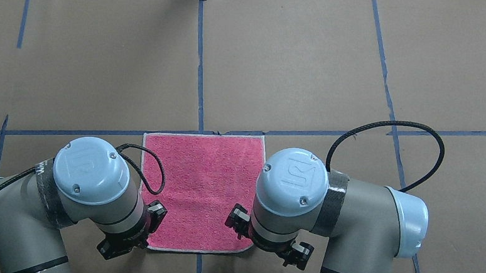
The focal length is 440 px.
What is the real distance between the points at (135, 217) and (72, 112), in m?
0.413
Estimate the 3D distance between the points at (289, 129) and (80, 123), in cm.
42.9
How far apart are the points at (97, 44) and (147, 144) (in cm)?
27.4
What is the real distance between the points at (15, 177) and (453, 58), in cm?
93.6
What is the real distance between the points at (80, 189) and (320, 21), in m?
0.755
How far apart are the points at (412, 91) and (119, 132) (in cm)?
62.3
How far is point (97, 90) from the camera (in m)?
0.933
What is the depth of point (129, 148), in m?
0.888
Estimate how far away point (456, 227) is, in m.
0.828
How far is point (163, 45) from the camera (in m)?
0.975
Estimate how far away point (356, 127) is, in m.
0.907
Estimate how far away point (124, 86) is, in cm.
93.5
